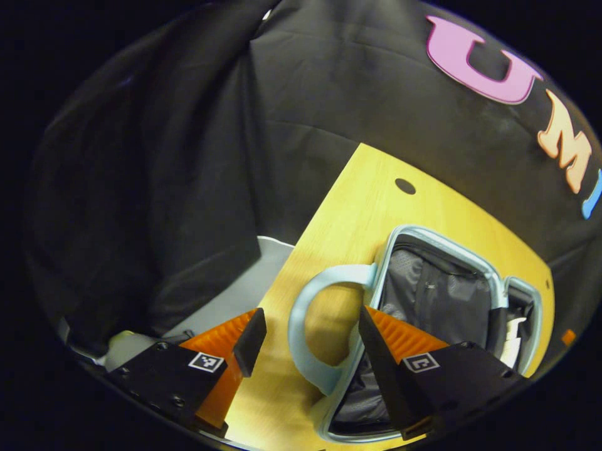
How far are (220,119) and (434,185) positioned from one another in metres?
0.60

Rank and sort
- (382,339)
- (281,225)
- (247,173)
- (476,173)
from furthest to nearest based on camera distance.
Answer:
(281,225) → (247,173) → (476,173) → (382,339)

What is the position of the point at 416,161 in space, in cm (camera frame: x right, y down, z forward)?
(31.6, -20.7, 46.5)

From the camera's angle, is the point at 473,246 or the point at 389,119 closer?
the point at 473,246

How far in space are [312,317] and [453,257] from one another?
8.17 inches

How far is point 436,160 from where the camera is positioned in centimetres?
43.0

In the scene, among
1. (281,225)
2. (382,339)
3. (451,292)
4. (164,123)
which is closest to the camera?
(382,339)

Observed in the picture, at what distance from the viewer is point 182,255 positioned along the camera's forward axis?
0.59 meters

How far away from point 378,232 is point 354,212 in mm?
53

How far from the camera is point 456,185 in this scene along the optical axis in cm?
44.8

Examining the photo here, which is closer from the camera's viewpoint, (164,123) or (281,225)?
(164,123)

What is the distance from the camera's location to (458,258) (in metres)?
0.21

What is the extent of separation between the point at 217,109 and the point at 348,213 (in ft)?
1.44

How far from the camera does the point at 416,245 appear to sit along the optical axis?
0.729ft

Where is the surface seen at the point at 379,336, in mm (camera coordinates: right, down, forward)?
(43, 72, 91)

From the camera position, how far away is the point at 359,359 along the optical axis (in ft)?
0.39

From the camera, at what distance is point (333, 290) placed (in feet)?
0.69

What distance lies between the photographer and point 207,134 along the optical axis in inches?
17.07

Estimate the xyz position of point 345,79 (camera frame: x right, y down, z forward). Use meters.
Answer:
(0.104, -0.423, 0.371)

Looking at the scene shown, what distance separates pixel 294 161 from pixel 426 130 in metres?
0.41

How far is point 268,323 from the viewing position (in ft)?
0.58

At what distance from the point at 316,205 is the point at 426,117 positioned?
0.50 metres

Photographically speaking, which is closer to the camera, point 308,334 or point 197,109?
point 308,334
